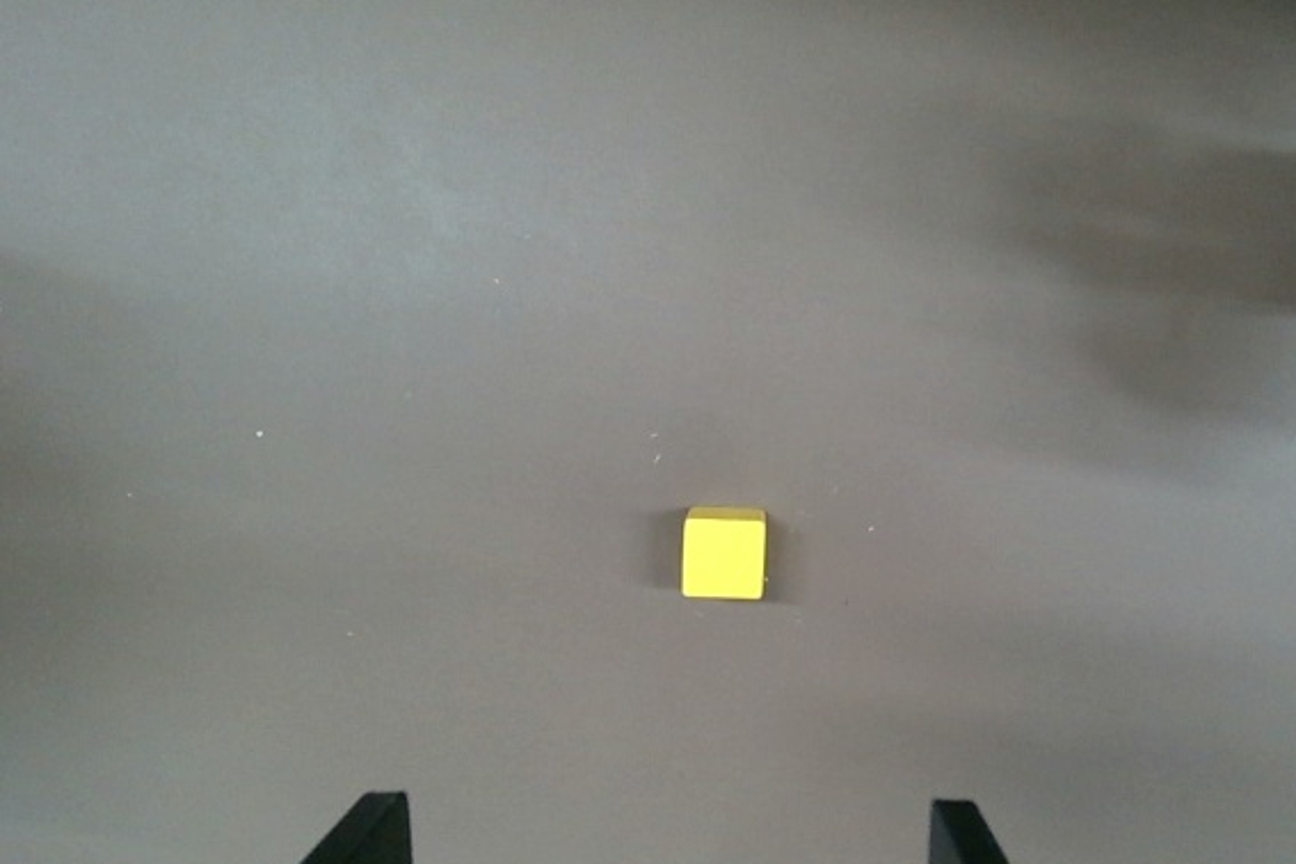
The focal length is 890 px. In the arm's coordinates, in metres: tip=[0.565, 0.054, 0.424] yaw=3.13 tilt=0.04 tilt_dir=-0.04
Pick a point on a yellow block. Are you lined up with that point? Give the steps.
Yellow block: pixel (723, 558)
Going straight down, the gripper lands at: (736, 527)
Error right in the image ≈ -0.009 m
Error up in the image ≈ -0.019 m
Image right, in the arm's axes = (cos(yaw), sin(yaw)) = (cos(3.13), sin(3.13)) = (-1.000, 0.012)
Image up, in the arm's axes = (-sin(yaw), cos(yaw)) = (-0.012, -1.000)
Move = error right × image right + error up × image up = -0.009 × (-1.000, 0.012) + (-0.019) × (-0.012, -1.000) = (0.009, 0.019) m
New position = tip + move = (0.565, 0.054) + (0.009, 0.019) = (0.574, 0.073) m
Distance to move = √(0.009² + 0.019²) = 0.021 m
Lined up (within 0.02 m)? 0.021 ≥ 0.02, so no
